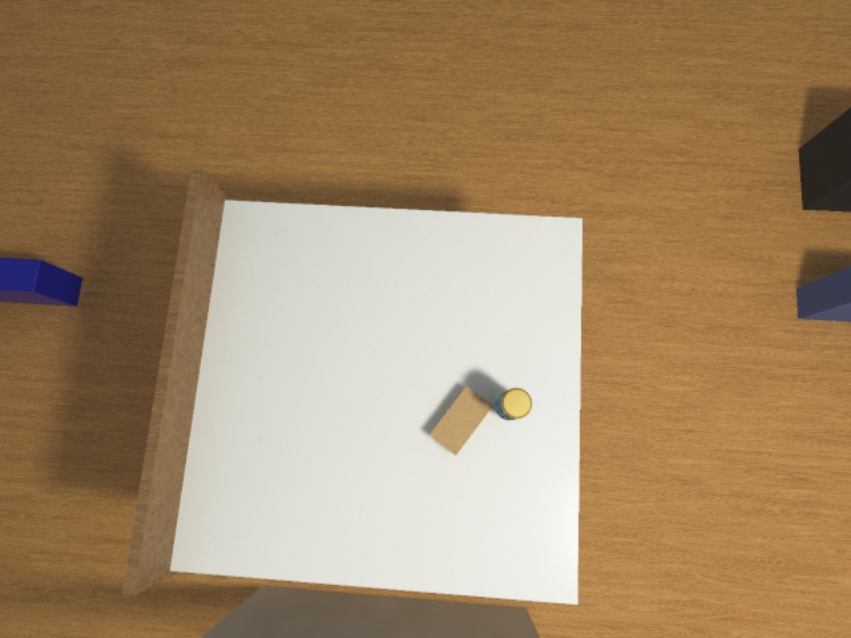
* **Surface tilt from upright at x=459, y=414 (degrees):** 90
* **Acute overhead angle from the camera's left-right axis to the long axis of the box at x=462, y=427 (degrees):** 52
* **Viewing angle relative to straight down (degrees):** 12
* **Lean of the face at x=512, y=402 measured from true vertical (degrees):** 89
